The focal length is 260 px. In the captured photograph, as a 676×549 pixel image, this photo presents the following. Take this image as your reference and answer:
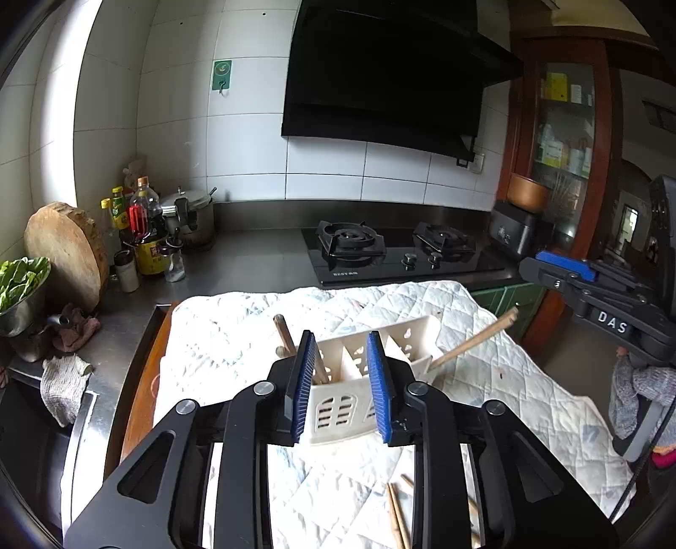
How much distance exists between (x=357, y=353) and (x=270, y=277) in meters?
0.467

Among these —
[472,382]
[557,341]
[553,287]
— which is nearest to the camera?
[553,287]

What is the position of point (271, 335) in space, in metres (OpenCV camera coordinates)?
(-0.132, 0.118, 0.473)

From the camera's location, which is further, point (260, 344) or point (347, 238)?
point (347, 238)

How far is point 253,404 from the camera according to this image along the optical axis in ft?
0.203

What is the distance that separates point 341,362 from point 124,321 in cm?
54.0

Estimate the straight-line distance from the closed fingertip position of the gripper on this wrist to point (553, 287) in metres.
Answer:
0.156

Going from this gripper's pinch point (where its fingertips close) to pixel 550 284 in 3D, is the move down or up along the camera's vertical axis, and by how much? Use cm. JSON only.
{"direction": "up", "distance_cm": 2.6}

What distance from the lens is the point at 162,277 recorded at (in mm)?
634

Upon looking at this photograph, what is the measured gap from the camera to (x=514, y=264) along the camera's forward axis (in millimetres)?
958

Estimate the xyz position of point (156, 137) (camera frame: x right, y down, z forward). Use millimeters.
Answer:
(-731, -541, 738)

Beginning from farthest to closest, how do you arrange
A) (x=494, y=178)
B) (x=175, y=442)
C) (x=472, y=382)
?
1. (x=494, y=178)
2. (x=472, y=382)
3. (x=175, y=442)

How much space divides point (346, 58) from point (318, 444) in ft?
3.615

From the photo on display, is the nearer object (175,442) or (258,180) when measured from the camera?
(175,442)

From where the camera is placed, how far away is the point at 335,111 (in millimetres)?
841

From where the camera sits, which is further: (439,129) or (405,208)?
(405,208)

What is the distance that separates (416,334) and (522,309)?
0.972 metres

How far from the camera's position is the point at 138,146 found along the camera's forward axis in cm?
72.4

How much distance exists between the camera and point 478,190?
124.9cm

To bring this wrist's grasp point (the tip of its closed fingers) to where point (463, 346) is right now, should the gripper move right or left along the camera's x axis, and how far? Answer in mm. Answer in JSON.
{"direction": "right", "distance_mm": 129}

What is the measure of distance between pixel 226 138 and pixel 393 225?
825 millimetres

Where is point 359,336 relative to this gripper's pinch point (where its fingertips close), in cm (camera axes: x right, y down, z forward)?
(2.2, 3.9, 16.5)

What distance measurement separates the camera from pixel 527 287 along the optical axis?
90.8 cm

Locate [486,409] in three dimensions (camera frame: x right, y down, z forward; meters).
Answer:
(0.044, 0.041, 0.061)

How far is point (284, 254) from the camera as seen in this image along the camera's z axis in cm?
84.0

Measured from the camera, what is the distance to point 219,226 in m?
0.966

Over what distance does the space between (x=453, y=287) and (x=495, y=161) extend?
99.9 cm
